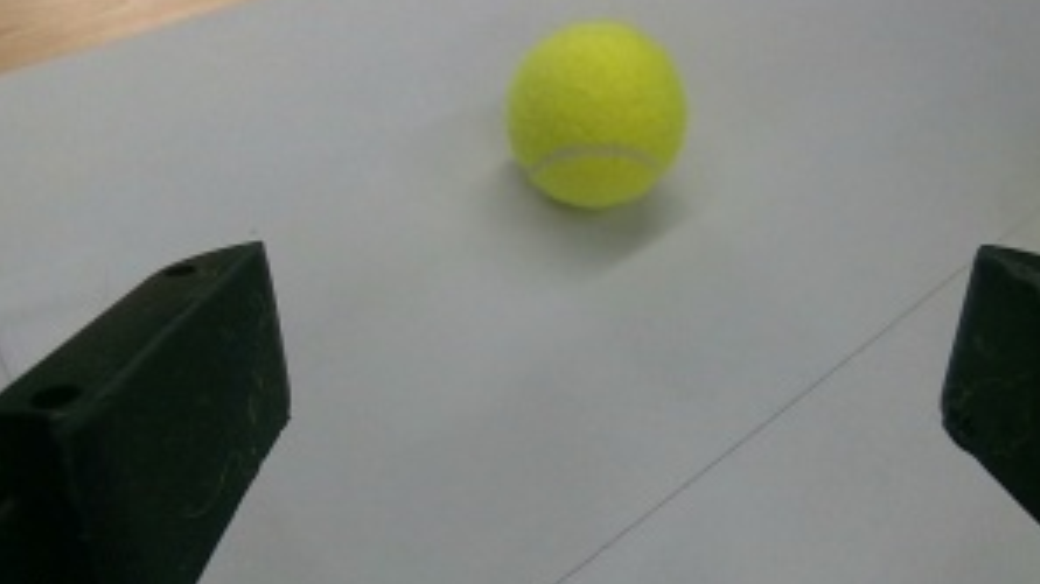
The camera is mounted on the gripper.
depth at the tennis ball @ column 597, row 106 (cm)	25
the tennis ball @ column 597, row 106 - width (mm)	61
